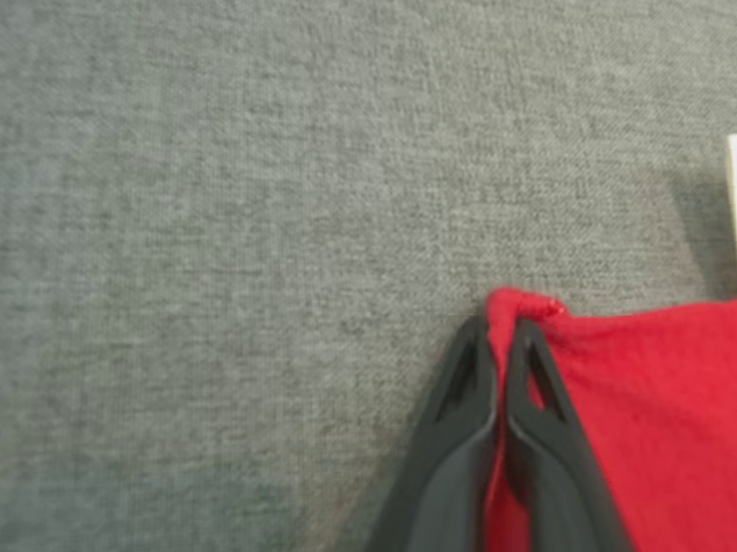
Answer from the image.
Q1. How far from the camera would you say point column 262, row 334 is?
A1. I'd say 8.5 cm.

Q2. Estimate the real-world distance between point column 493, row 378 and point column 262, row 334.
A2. Estimated: 3.4 cm.

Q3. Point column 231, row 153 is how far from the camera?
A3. I'd estimate 9.5 cm.

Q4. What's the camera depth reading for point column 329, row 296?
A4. It's roughly 8.8 cm from the lens.

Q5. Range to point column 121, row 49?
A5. The camera is 10.0 cm from point column 121, row 49.

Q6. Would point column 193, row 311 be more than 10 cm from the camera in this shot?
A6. No.

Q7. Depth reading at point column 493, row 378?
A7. 8.1 cm or so.

